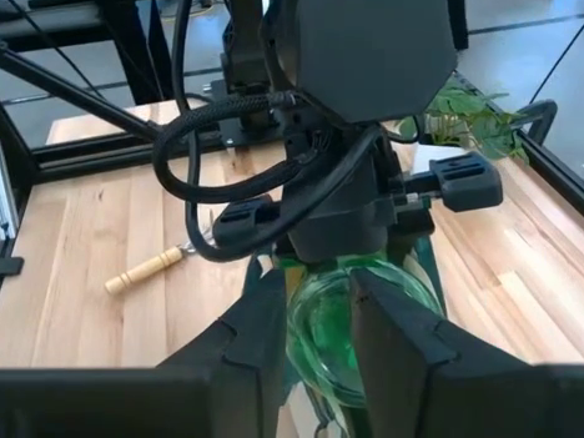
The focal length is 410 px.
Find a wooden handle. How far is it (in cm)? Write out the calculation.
Location: (122, 282)
Opposite edges: (107, 290), (181, 252)
Span in pixels = √((181 − 107)² + (290 − 252)²) = 83 px
Physical span ≈ 9.3 cm
Depth = focal length × physical span ÷ span in pixels = 410 × 9.3 ÷ 83 = 45.9 cm
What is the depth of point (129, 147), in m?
0.648
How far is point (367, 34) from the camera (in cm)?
14.7
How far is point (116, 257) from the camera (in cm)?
50.6
